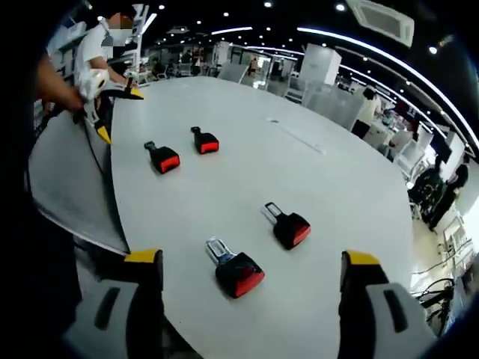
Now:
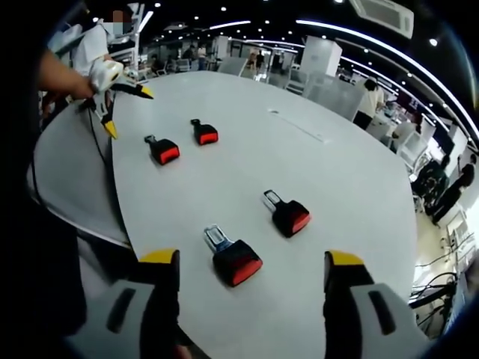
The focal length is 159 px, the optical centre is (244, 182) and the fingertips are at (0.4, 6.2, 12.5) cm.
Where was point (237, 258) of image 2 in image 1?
[239, 270]
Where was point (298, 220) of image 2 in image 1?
[299, 232]
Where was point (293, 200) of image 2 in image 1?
[293, 213]
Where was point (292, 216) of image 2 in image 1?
[293, 228]
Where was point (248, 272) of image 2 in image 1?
[251, 284]
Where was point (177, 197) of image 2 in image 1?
[178, 207]
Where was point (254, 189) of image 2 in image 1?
[255, 201]
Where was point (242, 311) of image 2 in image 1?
[245, 322]
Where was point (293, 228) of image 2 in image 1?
[293, 240]
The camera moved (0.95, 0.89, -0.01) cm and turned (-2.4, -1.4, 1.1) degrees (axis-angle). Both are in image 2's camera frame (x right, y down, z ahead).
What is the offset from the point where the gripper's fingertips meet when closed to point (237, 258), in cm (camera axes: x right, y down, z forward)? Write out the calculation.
Match in image 1: (239, 270)
Lens distortion: too large to triangulate
Depth by eye ≈ 17.1 cm
Right of the camera ≈ -0.9 cm
Down from the camera ≈ 8.8 cm
From the fingertips = (right, down, depth) − fingertips = (-0.9, 8.8, 17.1) − (0.4, 6.2, 12.5) = (-1.3, 2.6, 4.6) cm
Between the fingers? no
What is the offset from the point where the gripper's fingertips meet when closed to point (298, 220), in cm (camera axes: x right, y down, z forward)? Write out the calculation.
Match in image 1: (299, 232)
Lens distortion: small
With the camera's turn undone = (299, 232) rotated by (2.4, 1.4, -1.1) degrees = (304, 224)
Shift in x = 304 − 298 = 6 px, too small to triangulate
Depth by eye ≈ 22.3 cm
Right of the camera ≈ 8.0 cm
Down from the camera ≈ 5.6 cm
From the fingertips = (right, down, depth) − fingertips = (8.0, 5.6, 22.3) − (0.4, 6.2, 12.5) = (7.6, -0.6, 9.8) cm
Between the fingers? no
